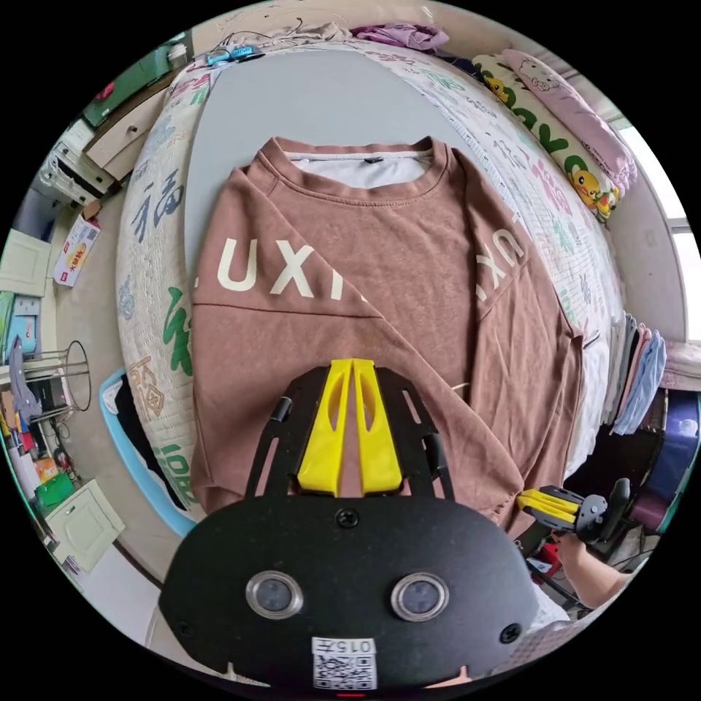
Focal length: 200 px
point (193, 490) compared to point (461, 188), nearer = point (193, 490)
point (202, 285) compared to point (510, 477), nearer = point (202, 285)
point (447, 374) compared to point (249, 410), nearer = point (249, 410)
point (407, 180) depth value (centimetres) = 15.7
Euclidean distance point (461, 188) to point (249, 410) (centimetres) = 30.8
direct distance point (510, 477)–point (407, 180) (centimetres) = 35.4
